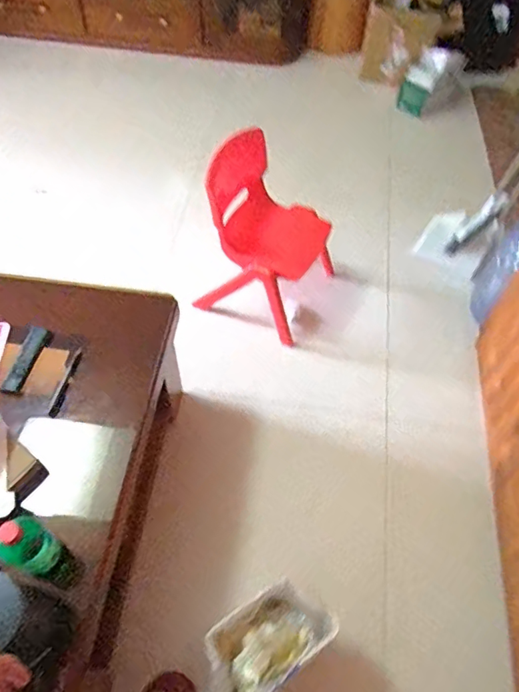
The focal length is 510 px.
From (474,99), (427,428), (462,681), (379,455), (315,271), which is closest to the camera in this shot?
(462,681)

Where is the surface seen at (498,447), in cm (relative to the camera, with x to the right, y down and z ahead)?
(66.6, 28.1, 142.4)

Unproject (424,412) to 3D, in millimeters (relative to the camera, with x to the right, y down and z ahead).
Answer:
(664, 267, 2058)

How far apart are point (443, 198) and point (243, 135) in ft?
5.288

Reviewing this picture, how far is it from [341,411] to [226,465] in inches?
17.77

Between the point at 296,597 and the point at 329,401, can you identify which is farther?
the point at 329,401

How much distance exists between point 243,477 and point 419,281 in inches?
42.46

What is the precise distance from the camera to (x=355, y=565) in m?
1.517

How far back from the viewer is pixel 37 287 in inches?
52.10

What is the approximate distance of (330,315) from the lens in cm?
188.0

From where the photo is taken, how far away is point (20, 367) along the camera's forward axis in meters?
1.134

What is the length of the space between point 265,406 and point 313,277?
0.504 metres

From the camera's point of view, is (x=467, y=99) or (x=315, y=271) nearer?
(x=315, y=271)

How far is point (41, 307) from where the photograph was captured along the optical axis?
4.344ft

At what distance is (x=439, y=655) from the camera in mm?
1351

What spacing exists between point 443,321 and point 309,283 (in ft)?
1.986

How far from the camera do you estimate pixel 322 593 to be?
1.518m

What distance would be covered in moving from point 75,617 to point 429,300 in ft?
5.653

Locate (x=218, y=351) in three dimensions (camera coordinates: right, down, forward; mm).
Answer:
(-146, 20, 1820)

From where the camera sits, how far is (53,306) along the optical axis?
132.6 centimetres

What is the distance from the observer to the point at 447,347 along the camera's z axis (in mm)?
2048

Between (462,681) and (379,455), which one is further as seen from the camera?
(379,455)

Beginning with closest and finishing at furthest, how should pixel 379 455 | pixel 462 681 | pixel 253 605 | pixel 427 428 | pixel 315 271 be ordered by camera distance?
1. pixel 253 605
2. pixel 462 681
3. pixel 379 455
4. pixel 315 271
5. pixel 427 428
